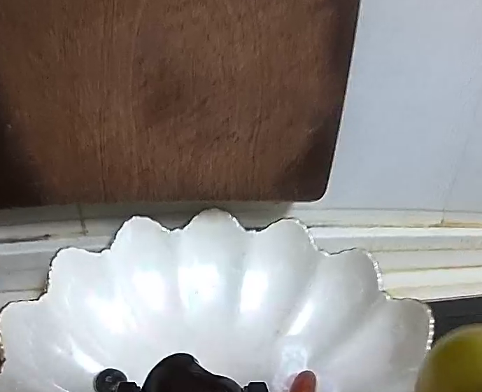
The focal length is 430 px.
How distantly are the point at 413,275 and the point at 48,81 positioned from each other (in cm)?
36.4

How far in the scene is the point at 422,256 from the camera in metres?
0.407

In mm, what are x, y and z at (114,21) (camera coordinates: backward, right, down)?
(-232, -70, -106)

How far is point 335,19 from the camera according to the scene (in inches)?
9.92

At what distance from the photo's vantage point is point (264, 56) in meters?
0.259

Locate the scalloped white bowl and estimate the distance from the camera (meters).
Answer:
(350,313), 0.306 meters

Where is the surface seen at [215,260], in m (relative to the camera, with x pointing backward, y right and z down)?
(-0.334, -0.020, 0.051)

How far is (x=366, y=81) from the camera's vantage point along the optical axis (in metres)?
0.314

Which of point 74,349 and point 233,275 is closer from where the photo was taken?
point 74,349

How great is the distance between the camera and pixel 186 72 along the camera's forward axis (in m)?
0.257

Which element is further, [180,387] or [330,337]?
[330,337]

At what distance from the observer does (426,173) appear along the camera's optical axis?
371mm

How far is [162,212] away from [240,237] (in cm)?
6.4

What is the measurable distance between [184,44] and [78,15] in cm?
6.5

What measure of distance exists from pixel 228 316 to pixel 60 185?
0.160 metres

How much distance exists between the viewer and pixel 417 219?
40.0 cm

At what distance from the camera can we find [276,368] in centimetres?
29.1
